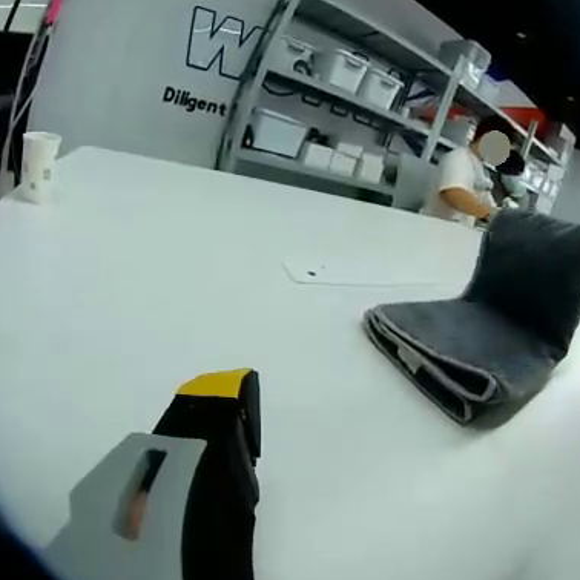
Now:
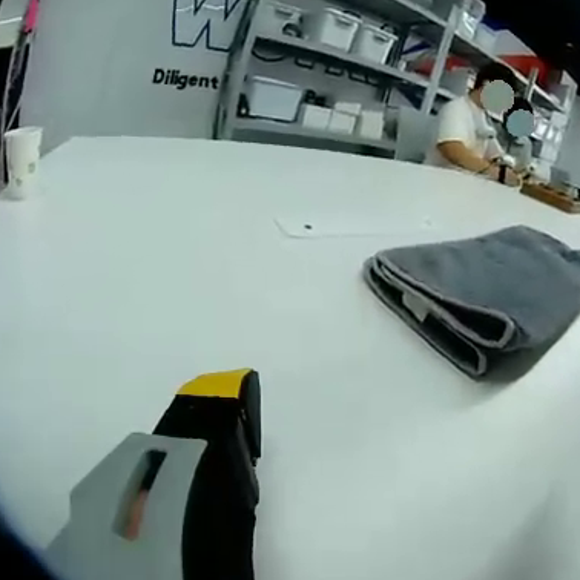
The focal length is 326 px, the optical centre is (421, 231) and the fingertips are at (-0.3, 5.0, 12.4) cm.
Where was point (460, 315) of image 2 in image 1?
[449, 370]
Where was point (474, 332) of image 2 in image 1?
[461, 386]
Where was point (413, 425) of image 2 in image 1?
[406, 463]
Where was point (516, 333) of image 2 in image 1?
[497, 390]
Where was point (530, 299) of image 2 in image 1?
[513, 358]
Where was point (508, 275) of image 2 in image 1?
[495, 333]
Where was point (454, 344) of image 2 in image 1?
[444, 394]
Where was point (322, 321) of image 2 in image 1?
[326, 365]
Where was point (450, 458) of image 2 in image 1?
[439, 492]
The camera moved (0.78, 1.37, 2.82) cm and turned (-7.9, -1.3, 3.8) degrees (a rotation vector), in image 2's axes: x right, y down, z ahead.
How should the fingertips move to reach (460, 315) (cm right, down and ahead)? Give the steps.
In image 1: (449, 370)
Lens distortion: small
Without the rotation = (449, 370) rotated by (7.9, 1.3, -3.8) degrees = (462, 318)
Disparity in y = 318 - 315 = 3 px, too small to triangulate
Depth by eye ≈ 22.7 cm
Right of the camera ≈ 2.8 cm
Down from the camera ≈ 6.0 cm
From the fingertips = (right, down, depth) - fingertips = (2.8, 6.0, 22.7) - (-0.3, 5.0, 12.4) = (3.1, 1.0, 10.3) cm
Would closing now pinch that exact spot? no
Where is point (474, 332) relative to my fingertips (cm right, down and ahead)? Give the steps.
In image 1: (461, 386)
Lens distortion: too large to triangulate
Depth by eye ≈ 21.0 cm
Right of the camera ≈ 3.6 cm
Down from the camera ≈ 6.8 cm
From the fingertips = (right, down, depth) - fingertips = (3.6, 6.8, 21.0) - (-0.3, 5.0, 12.4) = (3.9, 1.8, 8.6) cm
Would closing now pinch that exact spot? no
